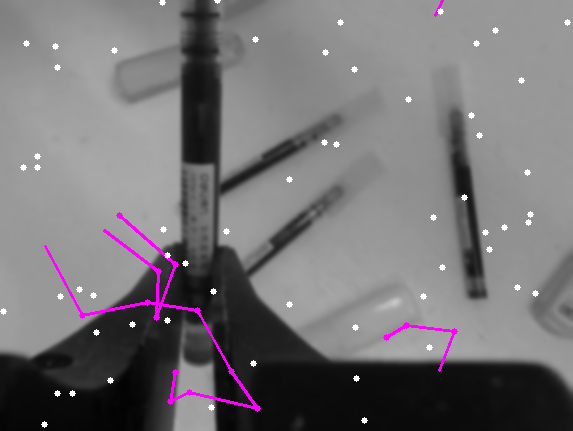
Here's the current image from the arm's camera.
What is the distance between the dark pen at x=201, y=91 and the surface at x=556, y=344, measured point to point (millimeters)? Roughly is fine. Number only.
277

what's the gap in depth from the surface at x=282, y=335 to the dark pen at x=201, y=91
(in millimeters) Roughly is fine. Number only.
35

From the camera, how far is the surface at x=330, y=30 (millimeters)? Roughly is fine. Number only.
364

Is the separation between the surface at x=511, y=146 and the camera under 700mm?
Yes

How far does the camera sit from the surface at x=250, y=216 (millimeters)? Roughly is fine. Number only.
337

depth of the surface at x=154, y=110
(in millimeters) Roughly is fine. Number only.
352

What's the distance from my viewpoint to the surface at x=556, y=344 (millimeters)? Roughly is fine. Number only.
322

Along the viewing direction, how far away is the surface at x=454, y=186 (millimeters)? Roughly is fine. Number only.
341

